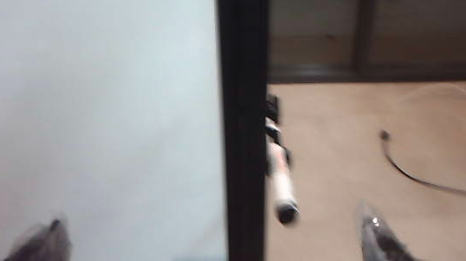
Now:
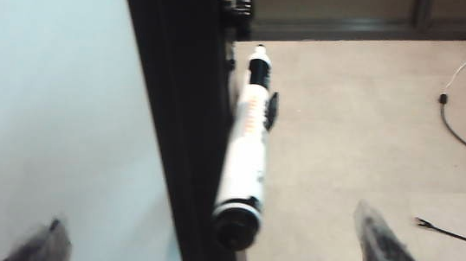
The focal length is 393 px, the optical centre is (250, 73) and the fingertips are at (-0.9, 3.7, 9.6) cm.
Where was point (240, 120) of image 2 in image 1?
[273, 163]
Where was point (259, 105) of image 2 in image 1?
[281, 155]
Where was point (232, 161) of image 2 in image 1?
[276, 183]
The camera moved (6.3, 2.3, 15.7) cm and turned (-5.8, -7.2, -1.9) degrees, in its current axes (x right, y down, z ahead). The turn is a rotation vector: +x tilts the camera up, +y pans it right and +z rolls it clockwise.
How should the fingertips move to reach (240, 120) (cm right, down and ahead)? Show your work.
Same point in image 1: (273, 163)
Lens distortion: small
With the camera's turn undone = (273, 163) rotated by (5.8, 7.2, 1.9) degrees = (320, 124)
Shift in x = 320 - 240 = 80 px
Pixels from centre = 320 - 250 = 70 px
Depth = (focal length * move right - pixels from centre * move ahead) / shift = (393 * 6.3 - 70 * 15.7) / 80 = (2475.9 - 1099) / 80 = 1376.9 / 80 = 17.2 cm
Right of the camera = (x - centre x) * depth / focal length = (240 - 250) * 17.2 / 393 = -0.4 cm
Down from the camera = (y - centre y) * depth / focal length = (120 - 73) * 17.2 / 393 = 2.1 cm
From the fingertips = (right, down, depth) - fingertips = (-0.4, 2.1, 17.2) - (-0.9, 3.7, 9.6) = (0.5, -1.6, 7.6) cm
Between the fingers? no
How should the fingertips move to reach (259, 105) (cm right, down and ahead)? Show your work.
Same point in image 1: (281, 155)
Lens distortion: small
With the camera's turn undone = (281, 155) rotated by (5.8, 7.2, 1.9) degrees = (328, 117)
Shift in x = 328 - 259 = 69 px
Pixels from centre = 328 - 250 = 78 px
Depth = (focal length * move right - pixels from centre * move ahead) / shift = (393 * 6.3 - 78 * 15.7) / 69 = (2475.9 - 1224.6) / 69 = 1251.3 / 69 = 18.1 cm
Right of the camera = (x - centre x) * depth / focal length = (259 - 250) * 18.1 / 393 = 0.4 cm
Down from the camera = (y - centre y) * depth / focal length = (105 - 73) * 18.1 / 393 = 1.5 cm
From the fingertips = (right, down, depth) - fingertips = (0.4, 1.5, 18.1) - (-0.9, 3.7, 9.6) = (1.3, -2.2, 8.5) cm
Between the fingers? no
